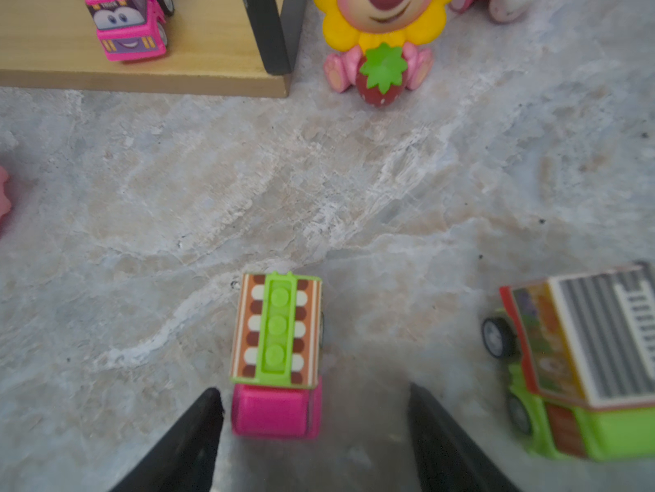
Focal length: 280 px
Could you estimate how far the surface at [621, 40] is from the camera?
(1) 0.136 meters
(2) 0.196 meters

1

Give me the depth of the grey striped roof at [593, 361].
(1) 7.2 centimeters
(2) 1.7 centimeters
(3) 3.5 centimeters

1

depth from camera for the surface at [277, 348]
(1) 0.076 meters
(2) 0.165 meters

1

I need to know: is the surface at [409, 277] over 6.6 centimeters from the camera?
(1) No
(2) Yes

2

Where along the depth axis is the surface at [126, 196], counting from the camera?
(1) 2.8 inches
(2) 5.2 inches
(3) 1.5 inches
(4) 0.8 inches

2

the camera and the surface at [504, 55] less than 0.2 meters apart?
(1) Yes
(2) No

1

